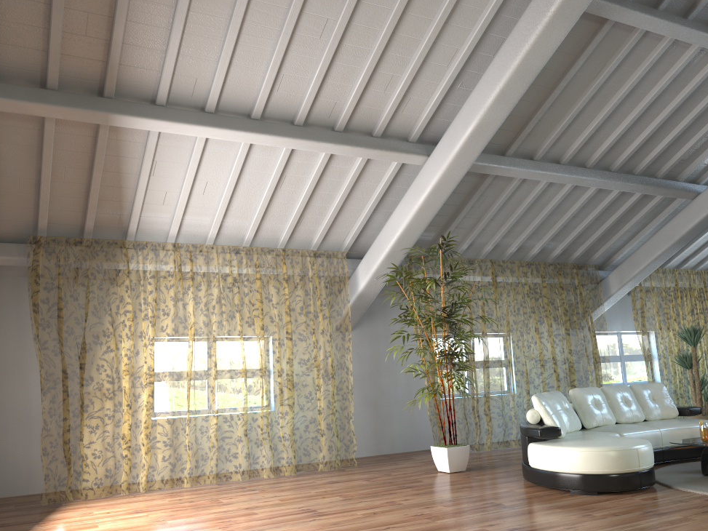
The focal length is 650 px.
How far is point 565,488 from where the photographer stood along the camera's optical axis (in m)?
5.25

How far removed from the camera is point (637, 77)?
22.4 ft

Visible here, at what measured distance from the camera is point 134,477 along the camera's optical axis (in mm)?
13003

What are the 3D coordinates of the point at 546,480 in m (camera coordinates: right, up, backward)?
(1.62, -1.82, -5.44)

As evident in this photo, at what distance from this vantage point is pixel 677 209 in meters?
9.42

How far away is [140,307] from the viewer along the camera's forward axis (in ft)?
45.5

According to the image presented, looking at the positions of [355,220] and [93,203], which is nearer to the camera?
[93,203]

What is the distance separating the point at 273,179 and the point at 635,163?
4.68 meters

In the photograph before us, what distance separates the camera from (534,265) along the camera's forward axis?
13.5 metres

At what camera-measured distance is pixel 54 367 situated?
1388cm

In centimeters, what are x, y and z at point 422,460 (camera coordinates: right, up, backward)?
(83, -237, -779)

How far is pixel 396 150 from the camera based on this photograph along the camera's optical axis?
21.5ft

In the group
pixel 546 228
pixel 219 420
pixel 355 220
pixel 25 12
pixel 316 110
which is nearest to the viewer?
pixel 25 12

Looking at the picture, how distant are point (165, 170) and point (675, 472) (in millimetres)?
5576

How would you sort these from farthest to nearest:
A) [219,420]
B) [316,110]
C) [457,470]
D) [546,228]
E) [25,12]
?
[219,420]
[546,228]
[457,470]
[316,110]
[25,12]

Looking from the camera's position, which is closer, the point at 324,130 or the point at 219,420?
the point at 324,130

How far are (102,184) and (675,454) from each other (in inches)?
248

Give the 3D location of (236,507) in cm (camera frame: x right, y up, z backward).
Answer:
(-99, -203, -540)

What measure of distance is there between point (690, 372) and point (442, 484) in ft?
16.4

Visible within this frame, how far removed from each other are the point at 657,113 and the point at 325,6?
437 cm

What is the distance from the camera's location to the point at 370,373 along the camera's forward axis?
28.8 ft

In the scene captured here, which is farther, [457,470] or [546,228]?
[546,228]

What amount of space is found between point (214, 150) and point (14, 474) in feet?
13.0
